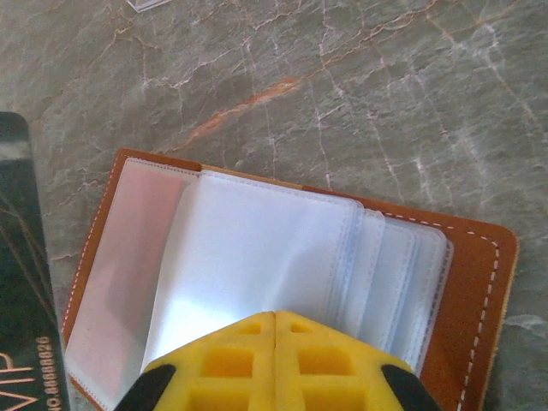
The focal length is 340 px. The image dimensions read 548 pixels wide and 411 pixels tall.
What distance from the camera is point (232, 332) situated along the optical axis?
3.03 inches

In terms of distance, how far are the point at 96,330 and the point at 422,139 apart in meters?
0.141

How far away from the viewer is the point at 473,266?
7.7cm

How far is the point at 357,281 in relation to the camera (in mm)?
86

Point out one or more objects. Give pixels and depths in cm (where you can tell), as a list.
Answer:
- card holder (467, 283): 7.7 cm
- black credit card (17, 283)

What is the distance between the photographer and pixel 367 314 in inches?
3.29

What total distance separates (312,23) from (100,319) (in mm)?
143

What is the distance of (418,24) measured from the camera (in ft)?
0.332

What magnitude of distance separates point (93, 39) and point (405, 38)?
0.629 feet

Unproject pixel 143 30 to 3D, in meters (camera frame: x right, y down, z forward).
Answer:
(-0.072, -0.093, 0.179)

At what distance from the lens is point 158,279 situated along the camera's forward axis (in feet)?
0.400

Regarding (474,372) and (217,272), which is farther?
(217,272)

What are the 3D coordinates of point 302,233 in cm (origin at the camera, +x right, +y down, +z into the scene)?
(0.7, 0.9, 9.4)

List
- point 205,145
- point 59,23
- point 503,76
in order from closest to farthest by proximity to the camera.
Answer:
1. point 503,76
2. point 205,145
3. point 59,23

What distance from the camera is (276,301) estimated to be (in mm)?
94

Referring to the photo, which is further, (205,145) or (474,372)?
(205,145)

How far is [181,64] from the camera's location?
156 millimetres

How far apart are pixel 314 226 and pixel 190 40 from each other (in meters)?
0.116
